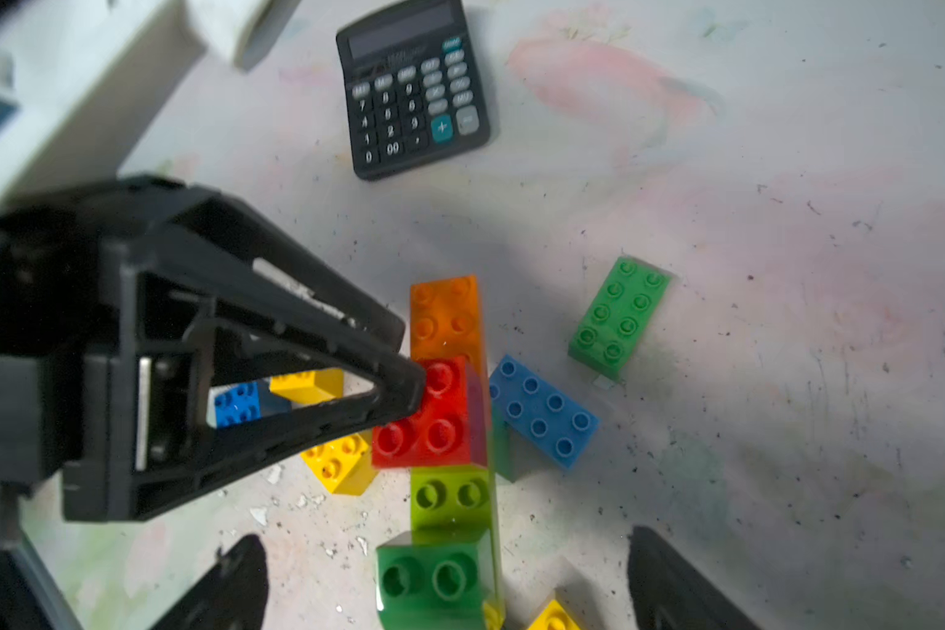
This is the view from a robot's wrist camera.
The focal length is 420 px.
1. To blur out the loose green brick @ x=619, y=316 for privacy, which half of the image can stay sharp, left or right?
left
2. Reading the photo row by row from the top, which of the lime brick @ x=451, y=495 or the loose green brick @ x=619, y=316 would you reach first?
the loose green brick
3. Which direction, left or right from the camera's perspective, does the loose green brick @ x=619, y=316 travel if someone pushes it directly toward the lime brick @ x=451, y=495?
left
4. With view-space z negative in front of the camera, would the lime brick @ x=451, y=495 or the loose green brick @ x=619, y=316 have a z of greater magnitude? Answer the lime brick @ x=451, y=495 or the loose green brick @ x=619, y=316.
the loose green brick
